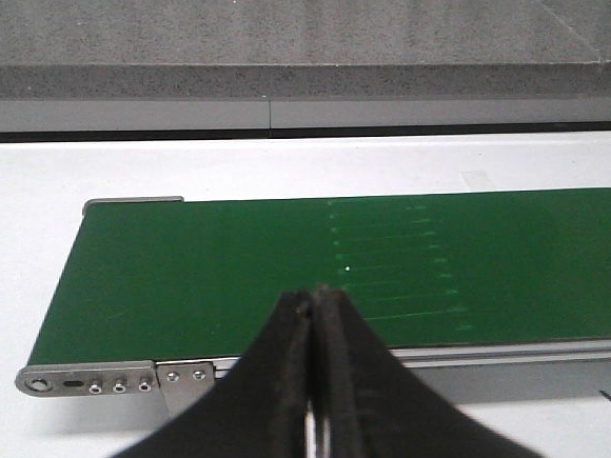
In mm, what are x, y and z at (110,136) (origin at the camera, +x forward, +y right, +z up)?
(618, -234, 111)

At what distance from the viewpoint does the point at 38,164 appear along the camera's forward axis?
0.571 metres

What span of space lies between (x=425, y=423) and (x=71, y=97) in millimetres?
595

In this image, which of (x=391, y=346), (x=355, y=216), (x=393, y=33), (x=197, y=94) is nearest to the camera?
(x=391, y=346)

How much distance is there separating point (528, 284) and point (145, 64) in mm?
429

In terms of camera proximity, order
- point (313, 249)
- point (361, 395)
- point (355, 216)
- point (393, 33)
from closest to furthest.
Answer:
point (361, 395), point (313, 249), point (355, 216), point (393, 33)

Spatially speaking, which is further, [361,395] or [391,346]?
[391,346]

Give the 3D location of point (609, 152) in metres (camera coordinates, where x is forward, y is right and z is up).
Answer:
(0.613, 0.361, 0.092)

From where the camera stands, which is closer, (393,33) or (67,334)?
(67,334)

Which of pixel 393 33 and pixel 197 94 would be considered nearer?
pixel 197 94

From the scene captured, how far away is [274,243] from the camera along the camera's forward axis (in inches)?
15.54

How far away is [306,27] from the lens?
62.6 cm

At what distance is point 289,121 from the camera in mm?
617

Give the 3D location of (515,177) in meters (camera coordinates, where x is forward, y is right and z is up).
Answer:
(0.574, 0.234, 0.058)

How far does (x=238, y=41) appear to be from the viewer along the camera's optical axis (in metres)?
0.593

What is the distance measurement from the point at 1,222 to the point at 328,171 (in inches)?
13.03

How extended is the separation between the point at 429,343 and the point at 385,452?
28.1 centimetres

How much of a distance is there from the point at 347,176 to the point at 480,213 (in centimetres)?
18.2

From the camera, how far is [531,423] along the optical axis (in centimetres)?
36.6

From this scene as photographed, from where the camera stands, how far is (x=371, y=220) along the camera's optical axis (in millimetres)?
415

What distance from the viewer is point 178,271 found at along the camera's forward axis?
0.372 meters

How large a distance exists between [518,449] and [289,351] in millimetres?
39

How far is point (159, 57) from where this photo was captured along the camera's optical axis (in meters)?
0.556
